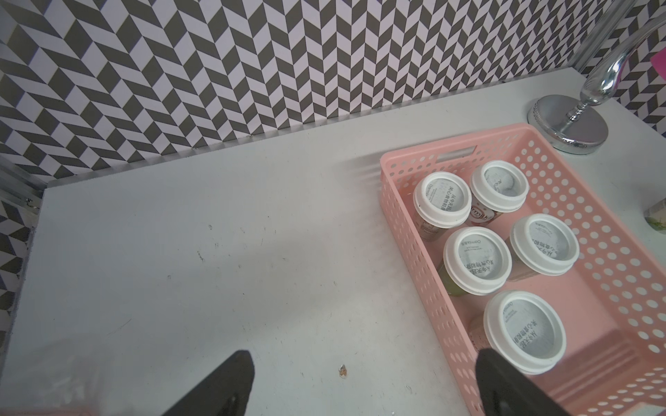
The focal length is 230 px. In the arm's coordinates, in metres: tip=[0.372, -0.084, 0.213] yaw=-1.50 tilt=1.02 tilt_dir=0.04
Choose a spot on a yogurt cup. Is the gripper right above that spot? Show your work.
Yogurt cup: pixel (542, 241)
Going straight down, the gripper lands at: (343, 367)
Offset right in the picture: about 0.237 m
Offset up in the picture: about 0.123 m
Picture right, in the arm's axes = (cos(yaw), sin(yaw)) = (cos(-1.50), sin(-1.50)) = (0.071, -0.997)
Picture up, in the arm's axes = (-sin(yaw), cos(yaw)) = (0.997, 0.071)
Move = offset right * picture right + offset up * picture up = 0.237 * (0.071, -0.997) + 0.123 * (0.997, 0.071) = (0.139, -0.228) m
Target = tip + move = (0.372, -0.084) + (0.139, -0.228) = (0.511, -0.312) m
Distance to move = sqrt(0.139^2 + (-0.228)^2) = 0.267 m
Lined up (within 0.02 m)? 0.267 >= 0.02, so no
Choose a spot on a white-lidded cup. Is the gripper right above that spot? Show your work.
White-lidded cup: pixel (519, 327)
Going straight down, the gripper lands at: (343, 367)
Offset right in the picture: about 0.176 m
Offset up in the picture: about 0.032 m
Picture right, in the arm's axes = (cos(yaw), sin(yaw)) = (cos(-1.50), sin(-1.50)) = (0.071, -0.997)
Picture up, in the arm's axes = (-sin(yaw), cos(yaw)) = (0.997, 0.071)
Move = offset right * picture right + offset up * picture up = 0.176 * (0.071, -0.997) + 0.032 * (0.997, 0.071) = (0.044, -0.173) m
Target = tip + move = (0.372, -0.084) + (0.044, -0.173) = (0.416, -0.257) m
Distance to move = sqrt(0.044^2 + (-0.173)^2) = 0.179 m
Lined up (within 0.02 m)? 0.179 >= 0.02, so no
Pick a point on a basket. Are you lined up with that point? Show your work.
Basket: pixel (607, 299)
Going straight down, the gripper lands at: (343, 367)
Offset right in the picture: about 0.352 m
Offset up in the picture: about 0.073 m
Picture right, in the arm's axes = (cos(yaw), sin(yaw)) = (cos(-1.50), sin(-1.50)) = (0.071, -0.997)
Picture up, in the arm's axes = (-sin(yaw), cos(yaw)) = (0.997, 0.071)
Move = offset right * picture right + offset up * picture up = 0.352 * (0.071, -0.997) + 0.073 * (0.997, 0.071) = (0.098, -0.346) m
Target = tip + move = (0.372, -0.084) + (0.098, -0.346) = (0.470, -0.430) m
Distance to move = sqrt(0.098^2 + (-0.346)^2) = 0.360 m
Lined up (within 0.02 m)? 0.360 >= 0.02, so no
